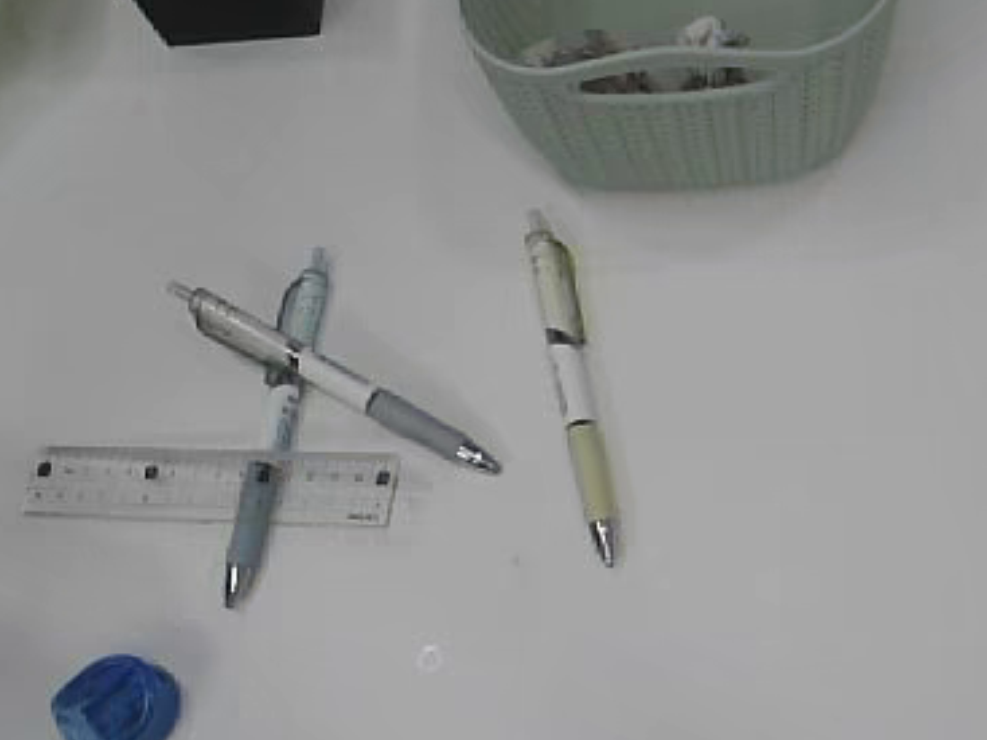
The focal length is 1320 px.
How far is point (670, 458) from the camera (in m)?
0.485
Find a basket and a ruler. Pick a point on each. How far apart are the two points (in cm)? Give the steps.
Basket: pixel (813, 4), depth ~ 52.9 cm
Ruler: pixel (149, 483), depth ~ 52.1 cm
Offset in the image plane ~ 32.5 cm
Depth offset = 52.9 - 52.1 = 0.8 cm
Total distance = sqrt(offset in the image plane**2 + depth offset**2) = sqrt(32.5**2 + 0.8**2) = 32.5 cm
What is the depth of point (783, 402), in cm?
48.3
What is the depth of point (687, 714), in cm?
45.5
